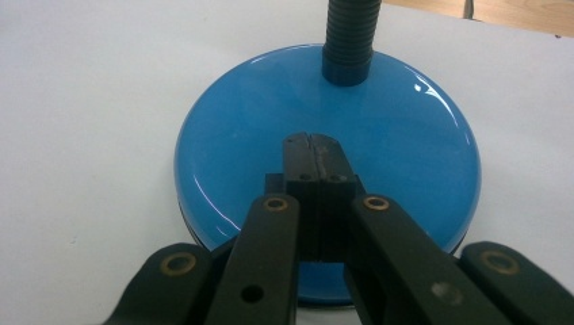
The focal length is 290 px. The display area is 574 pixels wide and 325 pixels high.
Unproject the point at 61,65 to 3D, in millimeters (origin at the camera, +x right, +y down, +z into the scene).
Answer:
(-156, -68, 203)

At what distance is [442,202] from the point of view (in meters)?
0.112

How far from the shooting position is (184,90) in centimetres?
18.6

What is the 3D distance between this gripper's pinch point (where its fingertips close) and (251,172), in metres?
0.025

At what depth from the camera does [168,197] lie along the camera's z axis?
0.142 metres

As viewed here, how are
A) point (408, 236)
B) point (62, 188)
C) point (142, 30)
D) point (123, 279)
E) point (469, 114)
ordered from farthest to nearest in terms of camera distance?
1. point (142, 30)
2. point (469, 114)
3. point (62, 188)
4. point (123, 279)
5. point (408, 236)

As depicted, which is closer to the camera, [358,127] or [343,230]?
[343,230]

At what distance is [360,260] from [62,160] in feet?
0.532

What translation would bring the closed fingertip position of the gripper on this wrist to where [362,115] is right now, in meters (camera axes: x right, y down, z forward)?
(0.026, -0.030, 0.024)

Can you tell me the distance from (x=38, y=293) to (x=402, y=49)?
0.239 metres

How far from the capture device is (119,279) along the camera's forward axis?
12.0 centimetres

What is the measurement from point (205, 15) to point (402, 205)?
8.42 inches

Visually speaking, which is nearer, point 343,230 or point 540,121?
point 343,230

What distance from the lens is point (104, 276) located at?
121 millimetres

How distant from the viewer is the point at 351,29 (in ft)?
0.421

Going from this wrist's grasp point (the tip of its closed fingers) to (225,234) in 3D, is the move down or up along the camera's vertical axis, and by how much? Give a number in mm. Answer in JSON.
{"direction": "down", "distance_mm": 18}

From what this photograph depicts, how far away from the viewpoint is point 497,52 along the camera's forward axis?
19.9 cm

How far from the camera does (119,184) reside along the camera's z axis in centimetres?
14.6

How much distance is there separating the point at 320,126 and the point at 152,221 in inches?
3.47

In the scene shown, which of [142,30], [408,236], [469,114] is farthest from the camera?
[142,30]

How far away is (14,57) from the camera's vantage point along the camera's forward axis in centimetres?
20.9

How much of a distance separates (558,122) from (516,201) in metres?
0.065

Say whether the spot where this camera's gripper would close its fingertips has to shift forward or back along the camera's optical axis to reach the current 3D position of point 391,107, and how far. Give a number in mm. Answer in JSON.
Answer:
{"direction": "forward", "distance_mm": 26}

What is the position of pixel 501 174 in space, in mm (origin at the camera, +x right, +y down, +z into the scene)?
(107, 5, 145)

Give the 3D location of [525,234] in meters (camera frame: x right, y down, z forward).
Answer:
(0.105, 0.031, 0.127)

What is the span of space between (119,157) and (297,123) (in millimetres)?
97
